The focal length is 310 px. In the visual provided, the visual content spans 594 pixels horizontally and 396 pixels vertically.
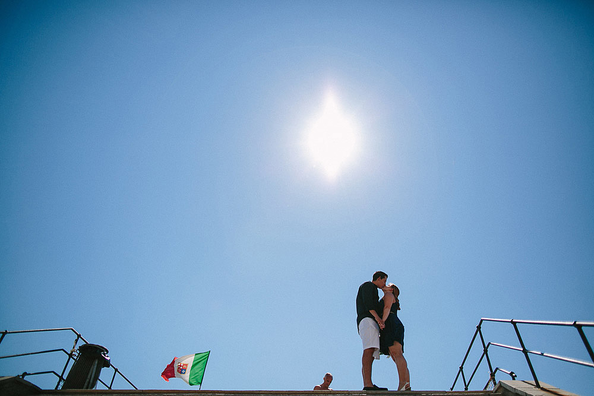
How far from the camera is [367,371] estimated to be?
184 inches

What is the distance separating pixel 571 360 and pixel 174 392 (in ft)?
15.3

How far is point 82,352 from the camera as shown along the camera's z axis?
25.7ft

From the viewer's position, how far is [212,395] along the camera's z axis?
13.5ft

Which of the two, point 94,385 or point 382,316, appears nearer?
point 382,316

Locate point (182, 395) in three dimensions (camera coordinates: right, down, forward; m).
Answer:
(-1.53, 2.62, 4.16)

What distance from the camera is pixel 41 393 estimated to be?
4426mm

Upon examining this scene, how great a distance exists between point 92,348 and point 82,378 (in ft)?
2.15

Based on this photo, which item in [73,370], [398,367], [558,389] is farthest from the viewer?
[73,370]

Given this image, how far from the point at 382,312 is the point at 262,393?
7.38ft

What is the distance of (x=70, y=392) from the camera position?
440 centimetres

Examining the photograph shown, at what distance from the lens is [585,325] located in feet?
9.37

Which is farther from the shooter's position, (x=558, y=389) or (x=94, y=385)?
(x=94, y=385)

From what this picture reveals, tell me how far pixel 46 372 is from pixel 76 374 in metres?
1.84

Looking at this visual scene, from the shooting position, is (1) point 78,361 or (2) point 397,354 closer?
(2) point 397,354

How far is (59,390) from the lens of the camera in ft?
14.4

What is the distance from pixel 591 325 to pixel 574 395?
121 centimetres

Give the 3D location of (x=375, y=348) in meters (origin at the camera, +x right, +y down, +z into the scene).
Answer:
(1.19, 2.27, 4.74)

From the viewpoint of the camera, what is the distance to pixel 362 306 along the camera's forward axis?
5133mm

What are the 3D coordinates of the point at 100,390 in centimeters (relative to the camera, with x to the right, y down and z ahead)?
(-269, 264, 429)

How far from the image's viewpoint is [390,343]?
15.8ft

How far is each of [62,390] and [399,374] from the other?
15.8 feet

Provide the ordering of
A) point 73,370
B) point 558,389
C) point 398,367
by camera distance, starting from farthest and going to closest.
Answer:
1. point 73,370
2. point 398,367
3. point 558,389
